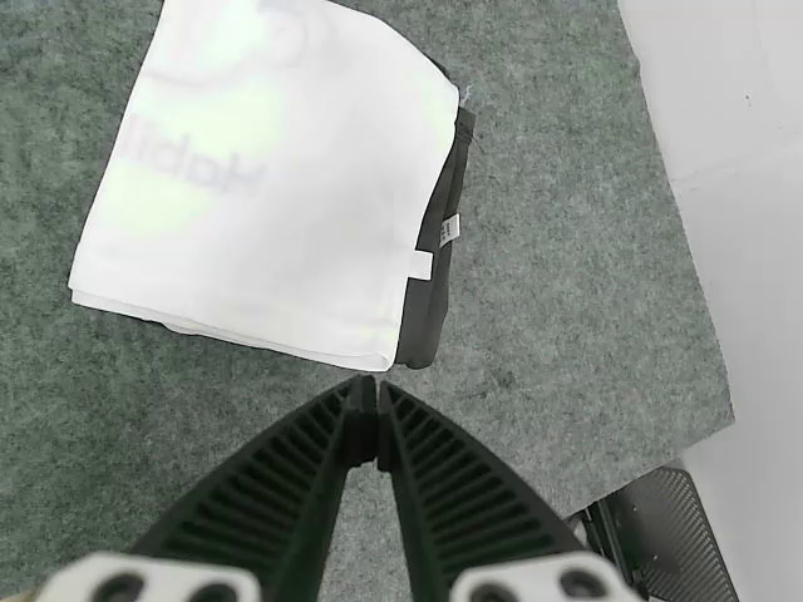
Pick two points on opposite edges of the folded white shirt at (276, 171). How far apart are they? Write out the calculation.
Actual span ≈ 16.1 cm
Opposite edges: (117, 136), (457, 211)
Apparent span = √((457 − 117)² + (211 − 136)²) = 348 px
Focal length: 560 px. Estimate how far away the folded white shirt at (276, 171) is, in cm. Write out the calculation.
Distance from the camera = focal length × actual span / apparent span = 560 × 16.1 / 348 = 25.9 cm
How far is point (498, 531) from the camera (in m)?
0.09
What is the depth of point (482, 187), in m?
0.38
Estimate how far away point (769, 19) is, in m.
0.35
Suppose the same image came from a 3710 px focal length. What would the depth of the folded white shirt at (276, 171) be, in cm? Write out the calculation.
Distance from the camera = focal length × actual span / apparent span = 3710 × 16.1 / 348 = 171.6 cm
